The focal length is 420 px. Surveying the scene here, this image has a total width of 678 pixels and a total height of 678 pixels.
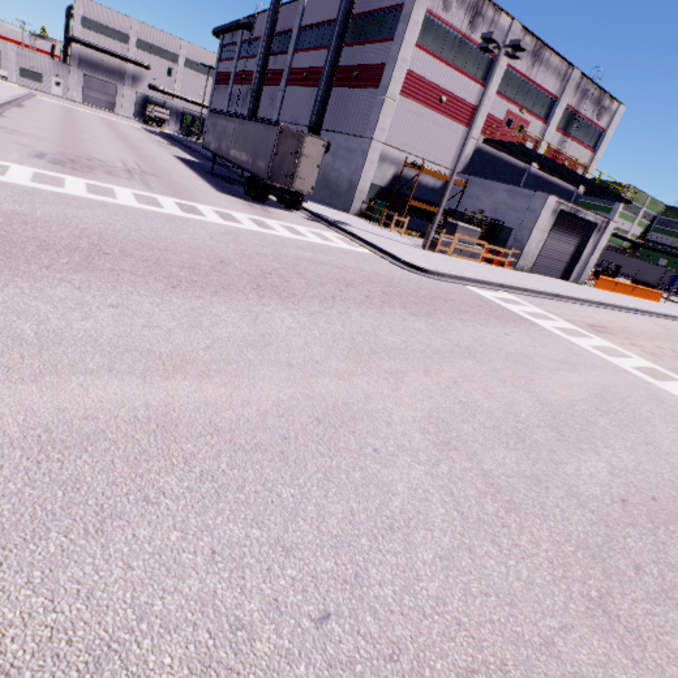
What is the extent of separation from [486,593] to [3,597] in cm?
350

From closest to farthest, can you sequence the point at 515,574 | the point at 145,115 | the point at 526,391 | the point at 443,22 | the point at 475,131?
the point at 515,574 < the point at 526,391 < the point at 443,22 < the point at 475,131 < the point at 145,115

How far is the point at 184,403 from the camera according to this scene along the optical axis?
4.67 meters

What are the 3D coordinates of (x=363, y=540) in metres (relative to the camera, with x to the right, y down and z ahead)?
(0.21, 1.76, 3.75)

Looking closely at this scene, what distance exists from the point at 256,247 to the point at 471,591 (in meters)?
10.8

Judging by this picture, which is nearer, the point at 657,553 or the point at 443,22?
the point at 657,553

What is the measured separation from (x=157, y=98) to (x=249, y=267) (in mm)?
81481

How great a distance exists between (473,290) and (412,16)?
18125 millimetres

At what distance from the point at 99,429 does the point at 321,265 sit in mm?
9672

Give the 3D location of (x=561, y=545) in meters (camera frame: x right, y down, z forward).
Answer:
(2.32, 2.15, 4.52)

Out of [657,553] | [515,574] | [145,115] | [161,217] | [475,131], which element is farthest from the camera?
[145,115]

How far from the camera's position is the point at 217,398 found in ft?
16.2

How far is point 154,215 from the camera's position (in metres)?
12.2

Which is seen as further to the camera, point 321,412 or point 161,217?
point 161,217

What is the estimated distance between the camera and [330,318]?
8.70 metres

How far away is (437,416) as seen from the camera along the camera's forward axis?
246 inches

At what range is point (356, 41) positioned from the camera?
28254mm

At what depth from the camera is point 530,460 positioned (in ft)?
19.4

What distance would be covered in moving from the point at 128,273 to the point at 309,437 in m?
5.07

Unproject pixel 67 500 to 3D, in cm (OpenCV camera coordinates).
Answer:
(-207, 122, 318)

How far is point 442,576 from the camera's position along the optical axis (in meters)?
3.67

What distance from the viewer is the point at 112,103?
7050 centimetres

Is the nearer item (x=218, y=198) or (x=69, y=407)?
(x=69, y=407)
